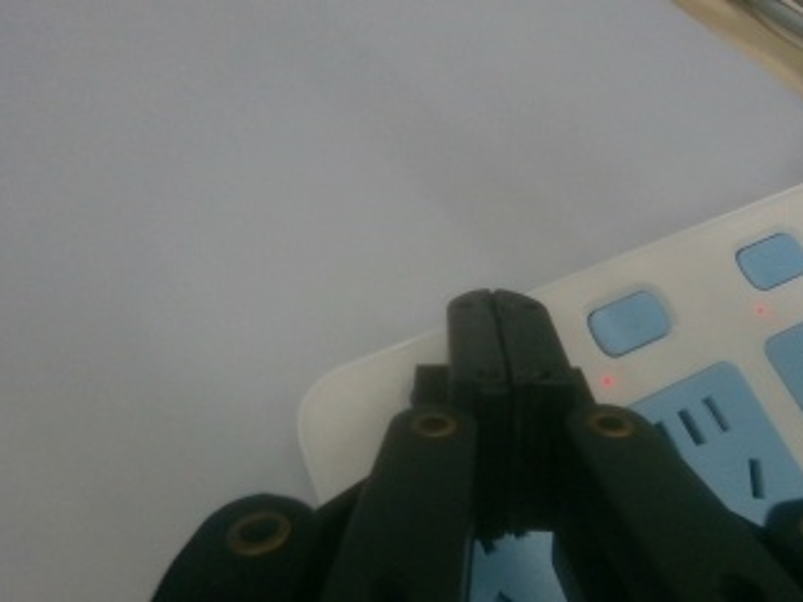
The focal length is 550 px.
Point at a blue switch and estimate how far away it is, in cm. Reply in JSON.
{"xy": [631, 319], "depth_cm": 12.1}
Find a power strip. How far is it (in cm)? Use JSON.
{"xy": [774, 329], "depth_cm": 12.4}
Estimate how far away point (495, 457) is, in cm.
7.9
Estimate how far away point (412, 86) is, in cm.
17.8
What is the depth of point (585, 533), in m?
0.066
